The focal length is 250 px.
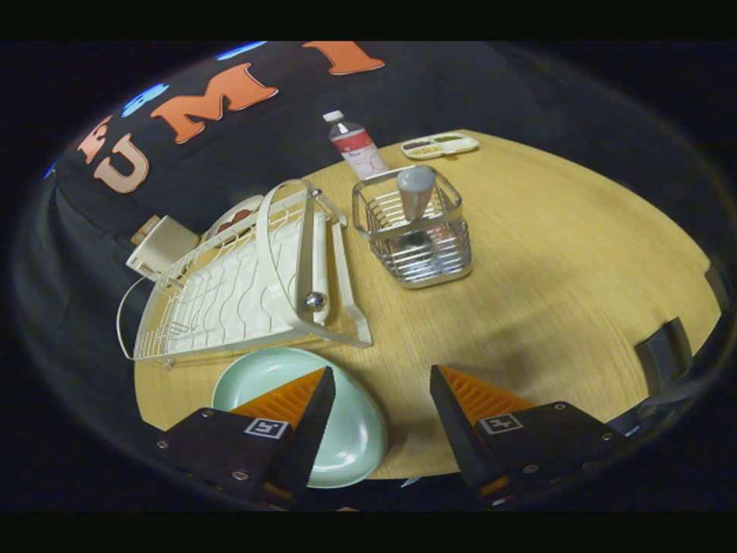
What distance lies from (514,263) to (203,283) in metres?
0.53

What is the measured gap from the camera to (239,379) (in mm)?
246

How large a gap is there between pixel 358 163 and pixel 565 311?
1.267 feet

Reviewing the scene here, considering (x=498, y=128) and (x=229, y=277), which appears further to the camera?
(x=498, y=128)

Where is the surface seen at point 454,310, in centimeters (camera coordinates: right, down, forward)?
(8.3, 3.7, 23.1)

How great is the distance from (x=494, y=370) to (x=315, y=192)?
0.31 m

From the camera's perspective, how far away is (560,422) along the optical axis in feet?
0.19

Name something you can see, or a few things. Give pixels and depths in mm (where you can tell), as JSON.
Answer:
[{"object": "dish rack", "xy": [234, 284], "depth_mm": 379}, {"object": "basket", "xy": [414, 231]}]

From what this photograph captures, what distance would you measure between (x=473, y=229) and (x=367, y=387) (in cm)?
23.6

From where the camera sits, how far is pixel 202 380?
0.28 metres

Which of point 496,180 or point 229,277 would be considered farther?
point 229,277

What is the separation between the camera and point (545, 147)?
23.21 inches

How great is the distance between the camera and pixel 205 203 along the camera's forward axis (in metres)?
0.64

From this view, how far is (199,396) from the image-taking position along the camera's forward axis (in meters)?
0.26

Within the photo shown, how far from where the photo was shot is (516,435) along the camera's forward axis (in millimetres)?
59

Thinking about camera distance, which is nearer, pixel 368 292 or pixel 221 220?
pixel 368 292

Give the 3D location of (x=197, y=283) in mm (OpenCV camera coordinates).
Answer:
(-361, 13, 445)

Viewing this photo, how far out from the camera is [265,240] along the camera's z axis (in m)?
0.16
